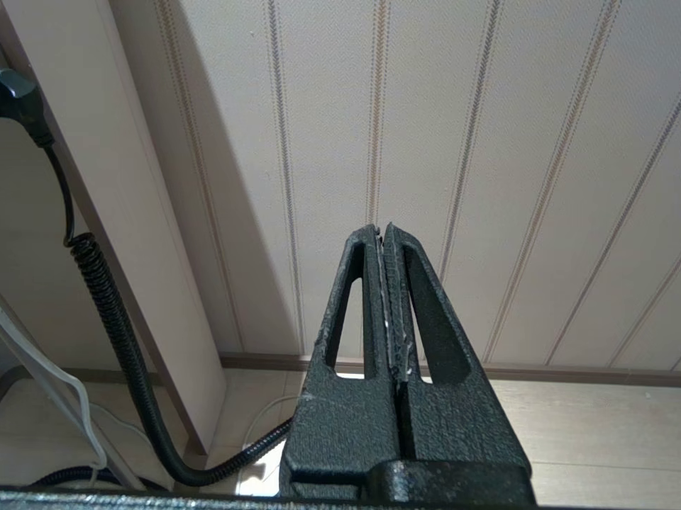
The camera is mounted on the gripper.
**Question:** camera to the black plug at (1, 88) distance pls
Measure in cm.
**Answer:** 32.1

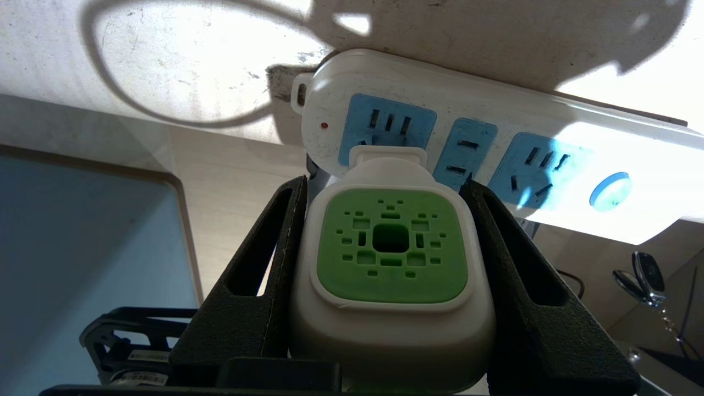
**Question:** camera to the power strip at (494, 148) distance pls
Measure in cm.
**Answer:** 14.6

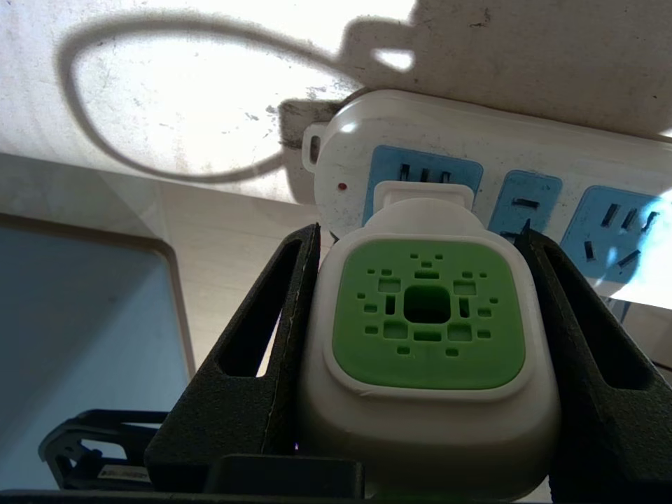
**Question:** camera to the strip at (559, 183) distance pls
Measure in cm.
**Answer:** 14.1

